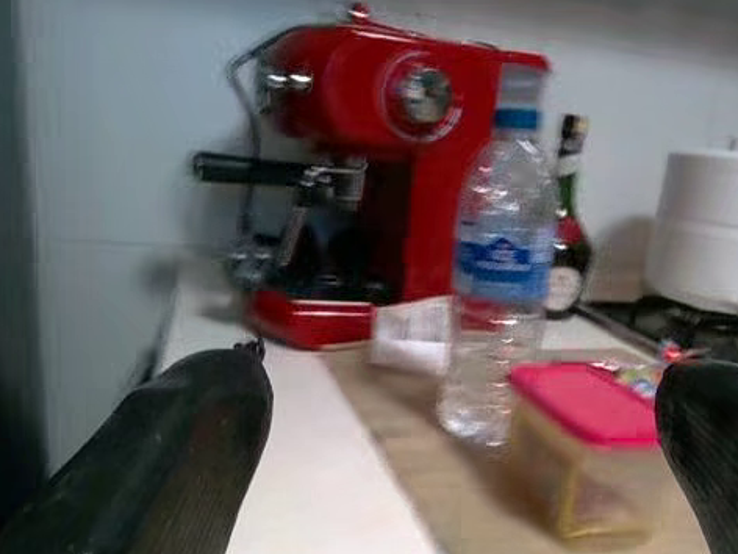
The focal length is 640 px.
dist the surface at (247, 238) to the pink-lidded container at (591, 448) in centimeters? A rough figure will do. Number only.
39
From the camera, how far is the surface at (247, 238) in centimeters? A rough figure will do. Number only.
59
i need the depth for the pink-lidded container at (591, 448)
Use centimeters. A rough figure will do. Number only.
29
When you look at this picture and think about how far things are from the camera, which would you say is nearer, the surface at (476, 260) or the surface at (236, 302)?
surface at (476, 260)
